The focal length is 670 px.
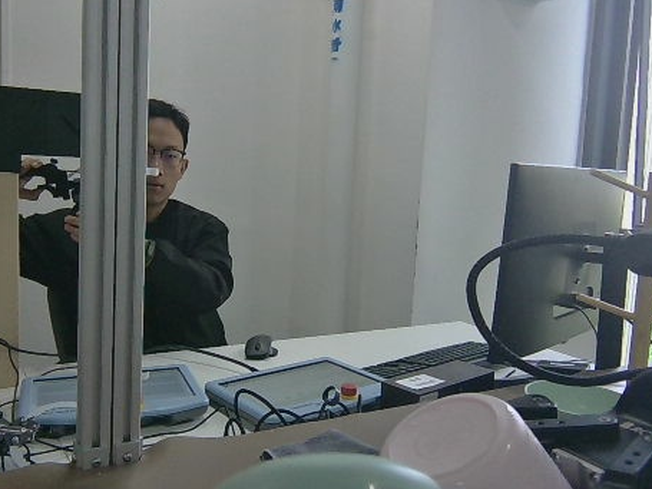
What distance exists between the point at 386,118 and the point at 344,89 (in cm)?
22.8

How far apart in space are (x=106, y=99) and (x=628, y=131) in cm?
283.0

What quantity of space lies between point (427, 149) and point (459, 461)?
2275 mm

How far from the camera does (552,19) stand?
9.105 ft

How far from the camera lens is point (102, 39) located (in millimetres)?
631

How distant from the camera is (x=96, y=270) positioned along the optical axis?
2.167ft

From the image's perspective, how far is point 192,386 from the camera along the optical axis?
3.822 ft

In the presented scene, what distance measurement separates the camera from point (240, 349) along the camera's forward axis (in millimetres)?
1545

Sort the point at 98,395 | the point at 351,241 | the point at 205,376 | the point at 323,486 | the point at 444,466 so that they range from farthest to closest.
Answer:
the point at 351,241 → the point at 205,376 → the point at 98,395 → the point at 444,466 → the point at 323,486

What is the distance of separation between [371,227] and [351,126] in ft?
1.37

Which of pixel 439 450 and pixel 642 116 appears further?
pixel 642 116

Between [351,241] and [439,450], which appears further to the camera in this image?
[351,241]

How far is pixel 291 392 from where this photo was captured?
1.18 m

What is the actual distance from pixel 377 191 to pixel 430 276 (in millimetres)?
387

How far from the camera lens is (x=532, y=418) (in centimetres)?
34.6

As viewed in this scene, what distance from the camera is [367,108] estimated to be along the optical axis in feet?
8.71

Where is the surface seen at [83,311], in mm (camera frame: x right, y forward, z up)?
(-246, 663, -68)

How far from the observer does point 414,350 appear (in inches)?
61.32

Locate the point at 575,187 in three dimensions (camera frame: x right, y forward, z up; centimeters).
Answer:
(43.2, 119.0, 10.0)

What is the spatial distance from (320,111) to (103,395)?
2279 mm

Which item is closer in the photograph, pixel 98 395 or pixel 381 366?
pixel 98 395

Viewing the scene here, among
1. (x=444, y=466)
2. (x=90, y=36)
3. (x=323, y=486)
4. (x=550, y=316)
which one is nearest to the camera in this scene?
(x=323, y=486)

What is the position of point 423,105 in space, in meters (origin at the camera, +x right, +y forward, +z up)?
(0.352, 2.447, 0.505)
